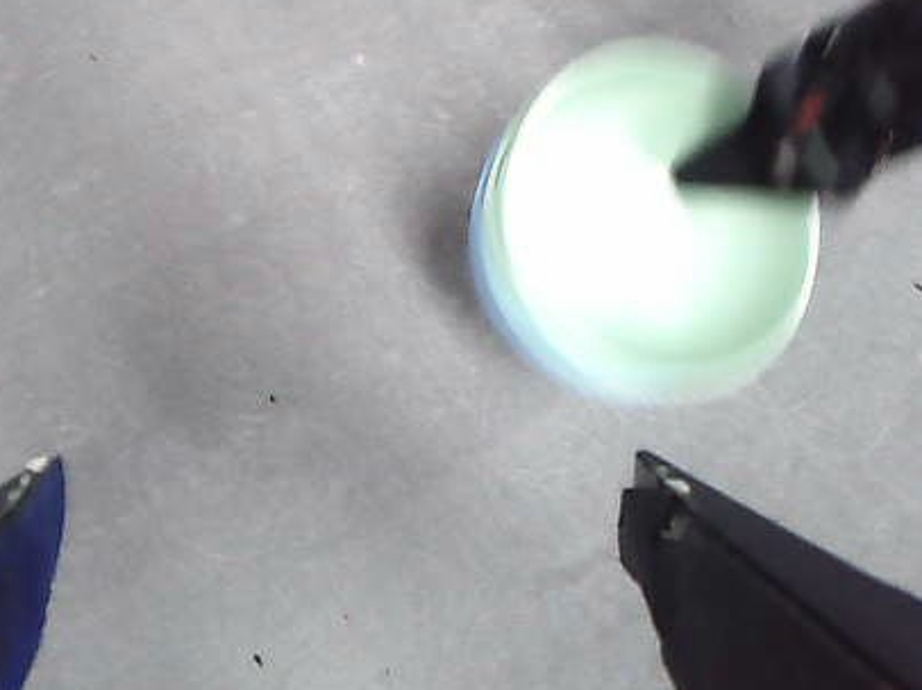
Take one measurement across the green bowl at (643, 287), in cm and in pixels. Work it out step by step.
Physical size ~ 14.4 cm
Edges: (525, 108), (774, 357)
Size in the image = sqrt((774 - 525)**2 + (357 - 108)**2) = 352 px
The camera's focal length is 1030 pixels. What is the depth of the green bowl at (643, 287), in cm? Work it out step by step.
Distance = focal length * physical size / size in the image = 1030 * 14.4 / 352 = 42.1 cm
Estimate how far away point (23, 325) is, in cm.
53.1
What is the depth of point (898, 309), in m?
0.55
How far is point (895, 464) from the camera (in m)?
0.51
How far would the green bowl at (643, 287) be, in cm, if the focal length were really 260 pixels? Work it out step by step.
Distance = focal length * physical size / size in the image = 260 * 14.4 / 352 = 10.6 cm
